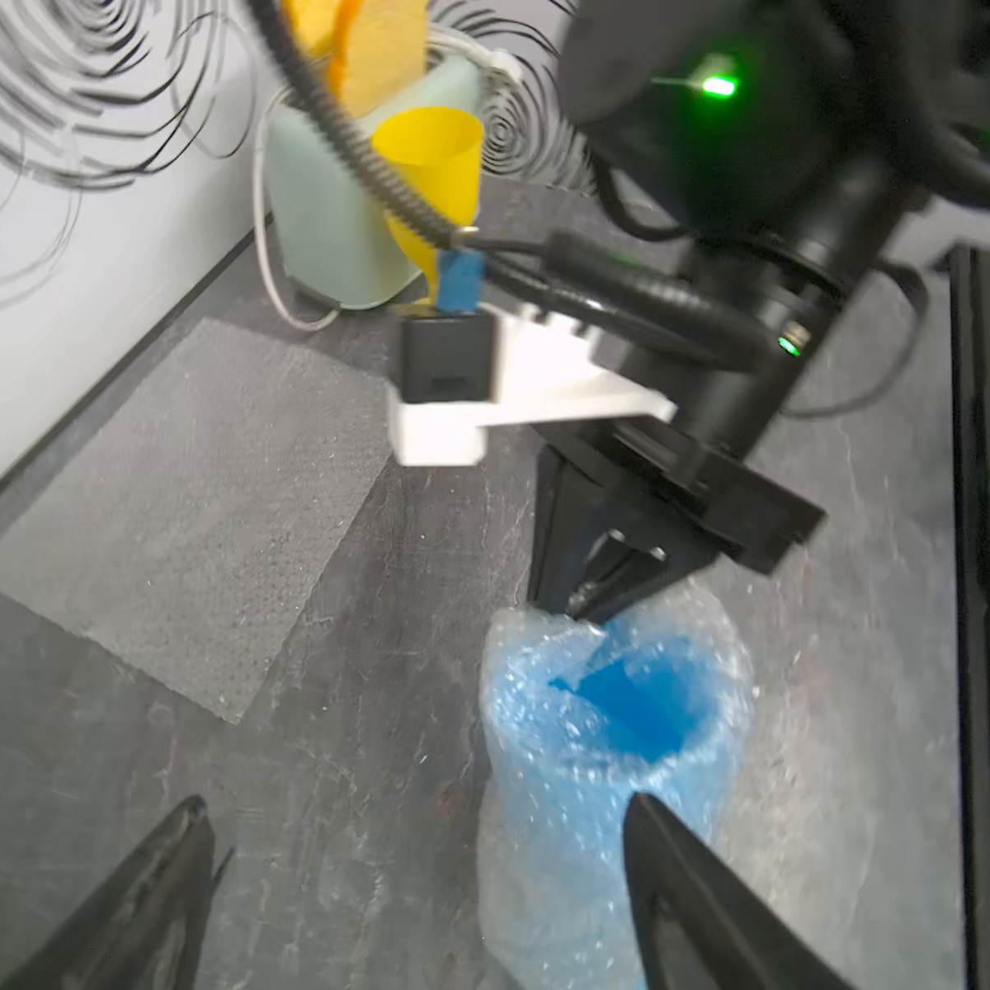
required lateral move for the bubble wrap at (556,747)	Right.
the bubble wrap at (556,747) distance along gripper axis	2.7 inches.
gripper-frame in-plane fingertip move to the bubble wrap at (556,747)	Right: 1.9 inches, then down: 2.6 inches.
